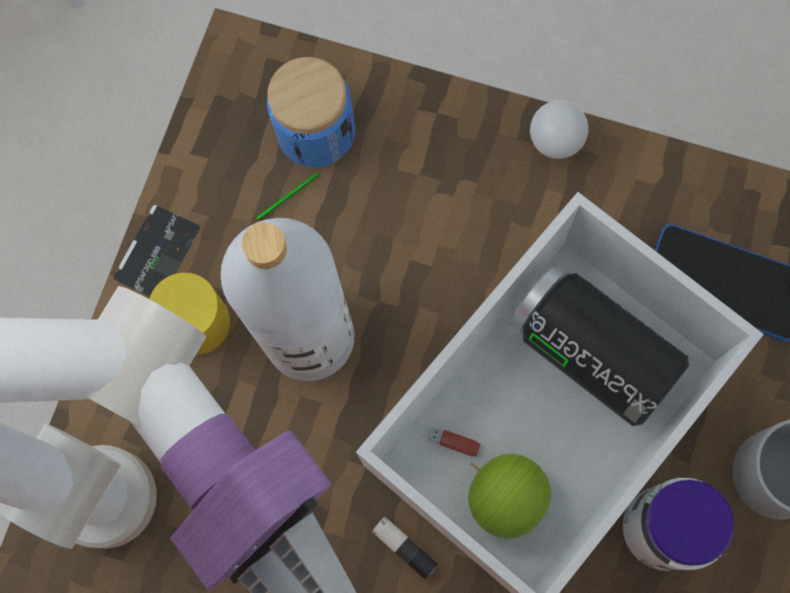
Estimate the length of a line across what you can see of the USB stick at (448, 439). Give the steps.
Physical span ≈ 4.8 cm
Opposite edges: (430, 433), (478, 450)
Apparent span = √((478 − 430)² + (450 − 433)²) = 51 px
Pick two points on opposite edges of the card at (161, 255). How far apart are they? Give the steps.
Physical span ≈ 5.3 cm
Opposite edges: (134, 240), (179, 265)
Apparent span = √((179 − 134)² + (265 − 240)²) = 51 px
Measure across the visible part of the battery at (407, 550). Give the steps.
Physical span ≈ 6.5 cm
Opposite edges: (378, 524), (432, 572)
Apparent span = √((432 − 378)² + (572 − 524)²) = 72 px
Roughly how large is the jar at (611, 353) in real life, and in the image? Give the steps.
Physical span ≈ 14.5 cm
Opposite edges: (530, 290), (665, 395)
Apparent span = √((665 − 530)² + (395 − 290)²) = 171 px
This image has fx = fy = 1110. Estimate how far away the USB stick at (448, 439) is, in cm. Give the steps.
Depth = focal length × physical span ÷ apparent span = 1110 × 4.8 ÷ 51 = 104.5 cm
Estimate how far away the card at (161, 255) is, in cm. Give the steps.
Depth = focal length × physical span ÷ apparent span = 1110 × 5.3 ÷ 51 = 115.4 cm
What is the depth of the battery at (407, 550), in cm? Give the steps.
Depth = focal length × physical span ÷ apparent span = 1110 × 6.5 ÷ 72 = 100.2 cm
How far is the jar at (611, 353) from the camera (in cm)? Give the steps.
Depth = focal length × physical span ÷ apparent span = 1110 × 14.5 ÷ 171 = 94.1 cm
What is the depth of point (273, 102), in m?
1.03
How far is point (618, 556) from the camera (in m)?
1.02
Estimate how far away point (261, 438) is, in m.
1.05
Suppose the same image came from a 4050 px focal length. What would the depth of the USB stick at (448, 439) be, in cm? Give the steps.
Depth = focal length × physical span ÷ apparent span = 4050 × 4.8 ÷ 51 = 381.2 cm
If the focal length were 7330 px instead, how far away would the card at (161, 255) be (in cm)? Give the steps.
Depth = focal length × physical span ÷ apparent span = 7330 × 5.3 ÷ 51 = 761.7 cm
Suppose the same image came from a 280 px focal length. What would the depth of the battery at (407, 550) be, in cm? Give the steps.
Depth = focal length × physical span ÷ apparent span = 280 × 6.5 ÷ 72 = 25.3 cm
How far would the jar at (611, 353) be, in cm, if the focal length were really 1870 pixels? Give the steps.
Depth = focal length × physical span ÷ apparent span = 1870 × 14.5 ÷ 171 = 158.6 cm
